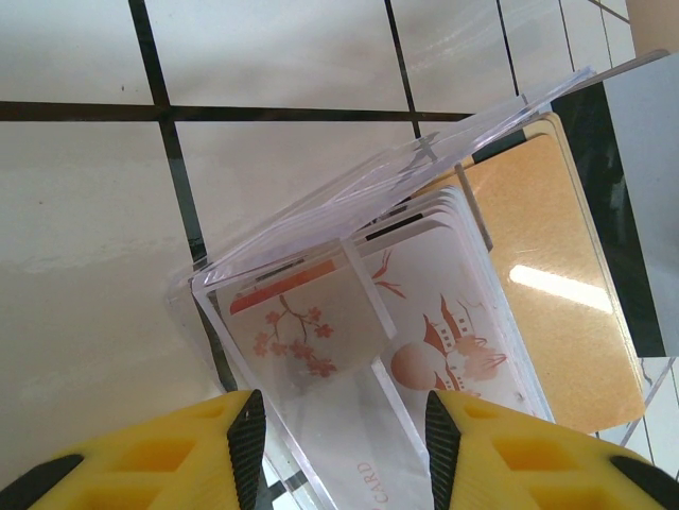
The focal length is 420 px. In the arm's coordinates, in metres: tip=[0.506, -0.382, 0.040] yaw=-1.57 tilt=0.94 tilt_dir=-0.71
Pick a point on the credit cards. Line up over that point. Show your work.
Credit cards: at (446, 319)
Spot straight below the gripper: (333, 408)
Gap right in the image ≈ 0.012 m
Gap up in the image ≈ 0.020 m
Image right, in the arm's axes = (cos(yaw), sin(yaw)) = (cos(-1.57), sin(-1.57)) = (0.001, -1.000)
Image up, in the arm's axes = (-sin(yaw), cos(yaw)) = (1.000, 0.001)
Move = gap right · image right + gap up · image up = 0.012 · (0.001, -1.000) + 0.020 · (1.000, 0.001) = (0.020, -0.012) m
Target = tip + move = (0.506, -0.382) + (0.020, -0.012) = (0.526, -0.394) m
Length of the move = √(0.020² + (-0.012)²) = 0.023 m
Lined up before the move (within 0.02 m)? 0.023 ≥ 0.02, so no
